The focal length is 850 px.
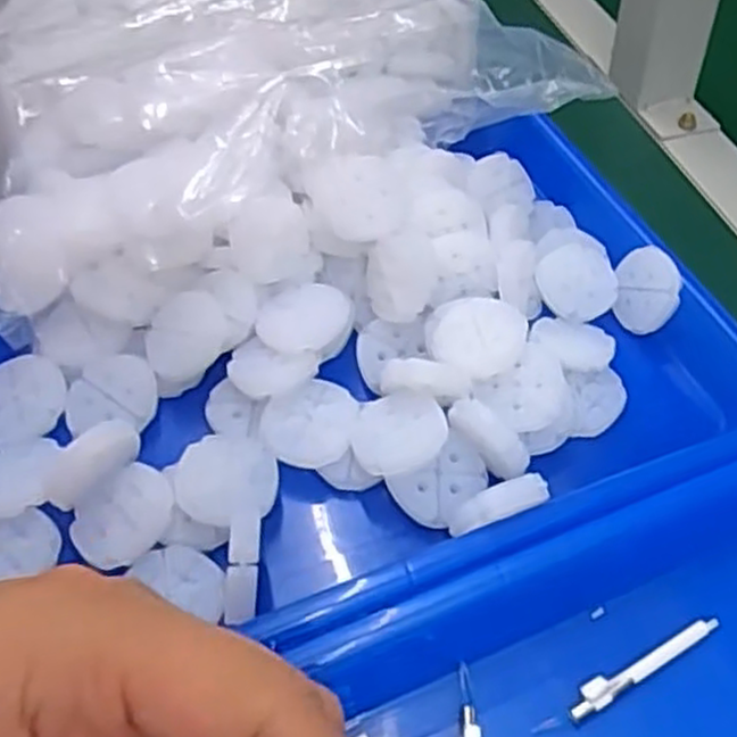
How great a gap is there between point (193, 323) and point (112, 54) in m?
0.140

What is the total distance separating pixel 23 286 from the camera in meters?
0.352

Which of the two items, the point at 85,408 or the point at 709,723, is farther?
the point at 85,408

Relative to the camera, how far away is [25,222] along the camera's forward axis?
1.192 ft

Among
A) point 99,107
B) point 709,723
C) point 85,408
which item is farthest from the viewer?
point 99,107

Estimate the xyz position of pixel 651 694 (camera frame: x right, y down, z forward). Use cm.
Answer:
(9.2, 10.3, 28.2)

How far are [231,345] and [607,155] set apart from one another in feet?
0.917

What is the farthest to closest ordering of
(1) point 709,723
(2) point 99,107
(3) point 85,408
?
(2) point 99,107 → (3) point 85,408 → (1) point 709,723

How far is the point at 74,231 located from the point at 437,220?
0.494 feet

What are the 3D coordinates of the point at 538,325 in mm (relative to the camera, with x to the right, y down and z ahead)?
(76, -20, 370)

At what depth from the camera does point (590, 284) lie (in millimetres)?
375

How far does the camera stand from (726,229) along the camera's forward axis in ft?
1.520

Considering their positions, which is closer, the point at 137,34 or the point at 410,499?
the point at 410,499

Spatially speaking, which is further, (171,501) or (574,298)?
(574,298)

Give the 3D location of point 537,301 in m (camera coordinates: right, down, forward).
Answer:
(0.077, -0.031, 0.379)

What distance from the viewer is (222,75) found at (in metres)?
0.356

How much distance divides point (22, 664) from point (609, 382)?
24.3 centimetres

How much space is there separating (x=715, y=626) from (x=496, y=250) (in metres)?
0.170

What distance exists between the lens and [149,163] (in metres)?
0.358

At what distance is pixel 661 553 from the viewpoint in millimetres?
302

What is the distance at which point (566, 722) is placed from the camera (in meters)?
0.278

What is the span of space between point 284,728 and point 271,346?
194 mm

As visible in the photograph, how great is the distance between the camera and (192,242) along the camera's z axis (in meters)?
0.355
